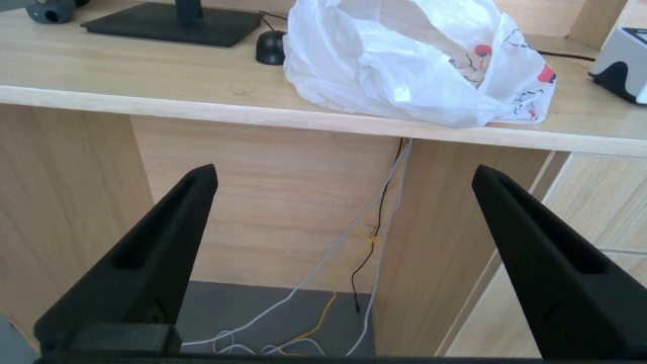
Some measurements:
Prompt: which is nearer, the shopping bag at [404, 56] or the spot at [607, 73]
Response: The shopping bag at [404, 56]

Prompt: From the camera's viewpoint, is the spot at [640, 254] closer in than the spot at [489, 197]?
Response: No

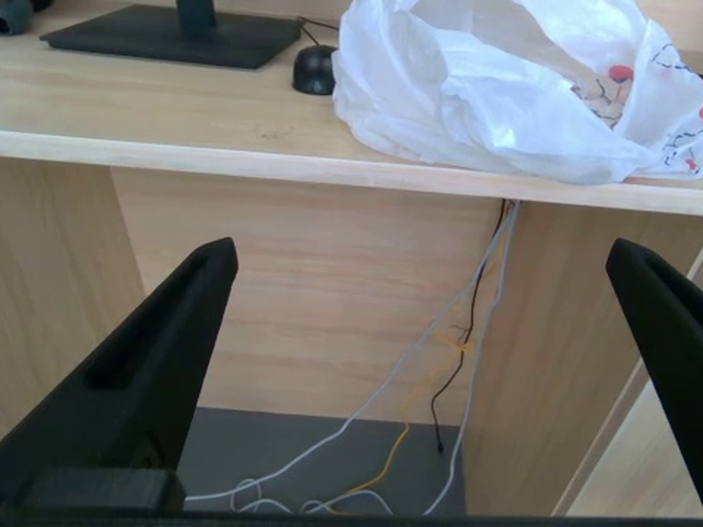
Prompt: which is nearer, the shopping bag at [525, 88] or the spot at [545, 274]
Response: The shopping bag at [525, 88]

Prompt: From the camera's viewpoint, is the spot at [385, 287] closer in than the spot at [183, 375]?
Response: No

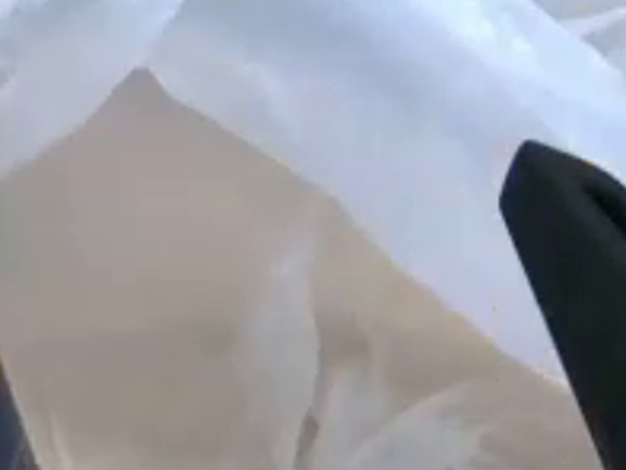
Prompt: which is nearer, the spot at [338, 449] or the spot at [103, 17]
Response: The spot at [103, 17]

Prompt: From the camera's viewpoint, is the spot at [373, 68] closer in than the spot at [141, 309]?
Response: Yes

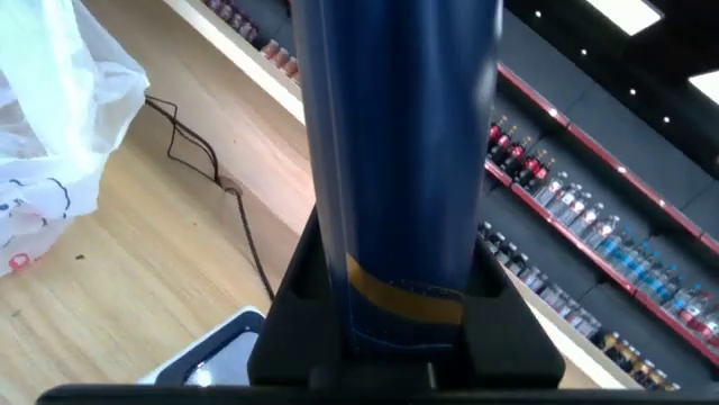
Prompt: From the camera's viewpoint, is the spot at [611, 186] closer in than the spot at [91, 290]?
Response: No

